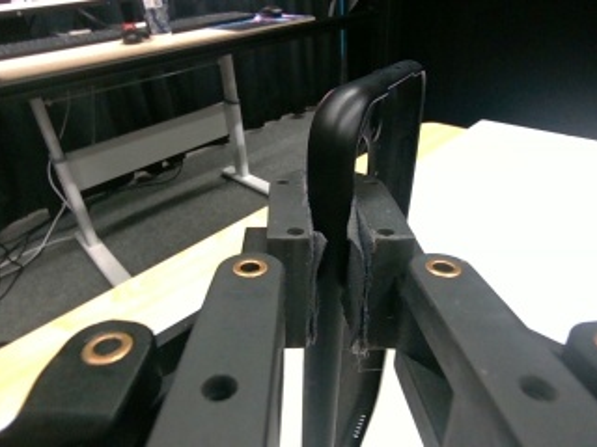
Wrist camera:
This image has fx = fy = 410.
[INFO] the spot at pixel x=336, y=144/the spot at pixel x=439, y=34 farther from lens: the spot at pixel x=439, y=34
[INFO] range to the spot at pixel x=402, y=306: 0.082 m
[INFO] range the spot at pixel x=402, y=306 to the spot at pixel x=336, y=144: 0.038 m
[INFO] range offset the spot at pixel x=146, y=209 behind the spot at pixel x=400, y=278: 1.737 m
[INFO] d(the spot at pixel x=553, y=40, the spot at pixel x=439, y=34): 0.368 m
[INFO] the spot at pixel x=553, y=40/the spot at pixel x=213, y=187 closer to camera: the spot at pixel x=553, y=40
